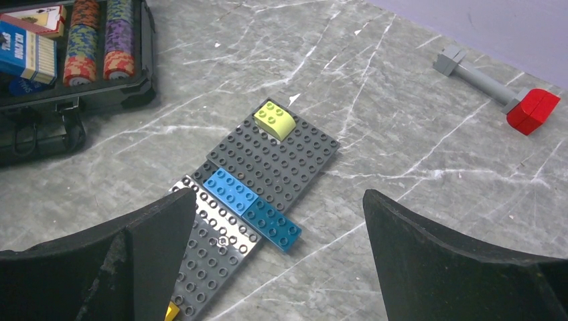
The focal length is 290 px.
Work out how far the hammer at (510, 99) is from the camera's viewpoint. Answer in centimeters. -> 43.4 cm
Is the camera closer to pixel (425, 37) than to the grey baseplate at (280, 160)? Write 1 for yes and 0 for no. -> 0
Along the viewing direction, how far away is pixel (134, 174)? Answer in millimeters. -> 388 mm
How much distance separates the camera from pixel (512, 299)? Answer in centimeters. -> 5.3 cm
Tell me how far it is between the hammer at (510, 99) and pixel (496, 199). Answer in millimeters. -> 165 mm
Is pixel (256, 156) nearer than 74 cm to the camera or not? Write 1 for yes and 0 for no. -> 1
